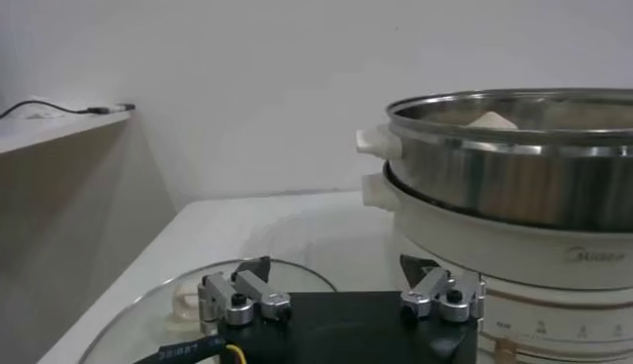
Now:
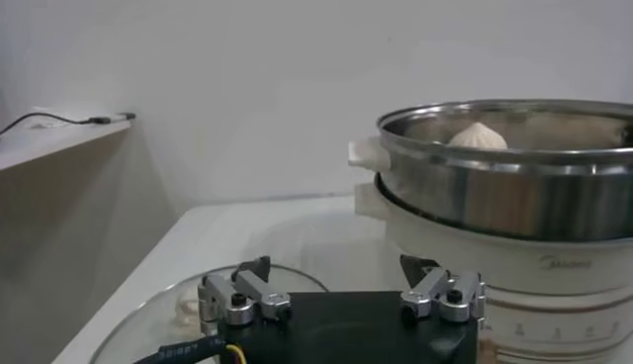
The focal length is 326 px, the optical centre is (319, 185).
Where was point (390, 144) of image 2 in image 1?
[401, 130]
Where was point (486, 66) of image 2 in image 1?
[496, 57]
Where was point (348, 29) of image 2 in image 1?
[354, 18]
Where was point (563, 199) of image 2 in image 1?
[593, 183]
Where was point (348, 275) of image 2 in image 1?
[353, 271]
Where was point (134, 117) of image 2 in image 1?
[133, 108]
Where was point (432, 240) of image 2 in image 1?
[446, 231]
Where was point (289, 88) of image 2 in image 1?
[293, 79]
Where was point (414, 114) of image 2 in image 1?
[426, 103]
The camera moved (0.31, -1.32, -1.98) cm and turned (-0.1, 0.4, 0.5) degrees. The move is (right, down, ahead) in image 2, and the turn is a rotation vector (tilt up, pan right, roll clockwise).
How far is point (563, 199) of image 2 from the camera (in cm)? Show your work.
Match in image 1: (593, 183)
Lens distortion: small
Without the rotation = (593, 183) rotated by (0.1, -0.4, -0.5) degrees = (589, 180)
Parallax in x = 589 - 563 = 26 px
Pixels from centre = 589 - 319 = 270 px
Depth = (focal length * move right - pixels from centre * move ahead) / parallax = (326 * 0.31 - 270 * (-1.98)) / 26 = (101.06 - (-534.6)) / 26 = 635.66 / 26 = 24.4 cm
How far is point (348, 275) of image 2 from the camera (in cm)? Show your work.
Match in image 1: (353, 271)
Lens distortion: small
Without the rotation = (353, 271) rotated by (0.1, -0.4, -0.5) degrees = (351, 270)
Parallax in y = 270 - 275 = -5 px, too small to triangulate
Depth ~ 47.3 cm
